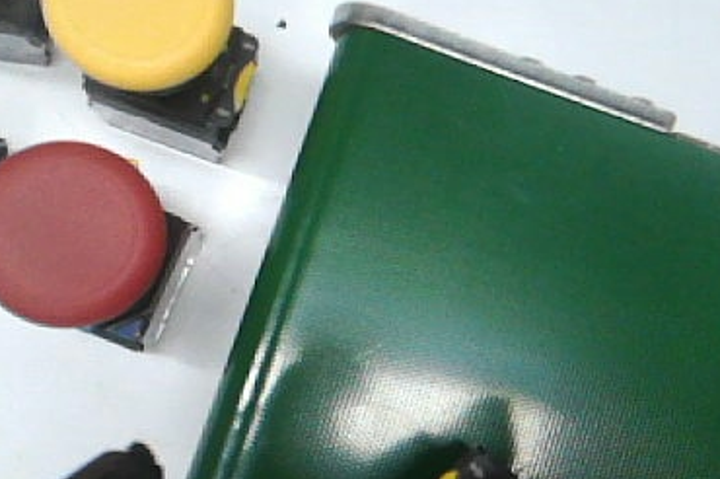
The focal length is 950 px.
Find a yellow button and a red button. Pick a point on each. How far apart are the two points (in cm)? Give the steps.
Yellow button: pixel (139, 8), depth ~ 20.1 cm
Red button: pixel (65, 232), depth ~ 19.5 cm
Offset in the image plane ~ 4.9 cm
Depth offset = 20.1 - 19.5 = 0.6 cm
Straight-line distance = sqrt(offset in the image plane**2 + depth offset**2) = sqrt(4.9**2 + 0.6**2) = 4.9 cm
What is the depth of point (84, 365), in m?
0.264
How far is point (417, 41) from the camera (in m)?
0.216
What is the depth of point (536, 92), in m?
0.219
